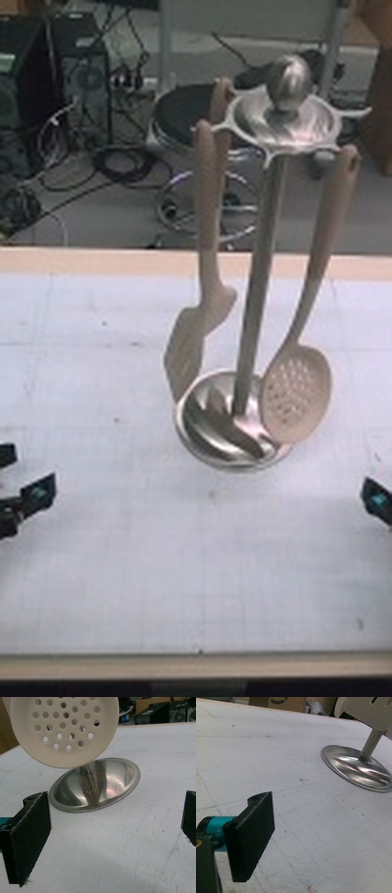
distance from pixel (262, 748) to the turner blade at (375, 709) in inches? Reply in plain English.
It's about 6.5 inches.
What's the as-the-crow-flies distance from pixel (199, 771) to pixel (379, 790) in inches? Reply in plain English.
Somewhere around 9.4 inches.
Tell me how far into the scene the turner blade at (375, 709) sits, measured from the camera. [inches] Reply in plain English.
Roughly 8.8 inches from the viewpoint.
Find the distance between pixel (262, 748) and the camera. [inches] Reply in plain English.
Pixel (262, 748) sits about 10.4 inches away.
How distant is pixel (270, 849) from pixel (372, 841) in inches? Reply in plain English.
4.2 inches
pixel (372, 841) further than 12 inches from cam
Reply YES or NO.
NO
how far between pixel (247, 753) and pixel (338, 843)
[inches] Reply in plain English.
Estimated: 6.4 inches.
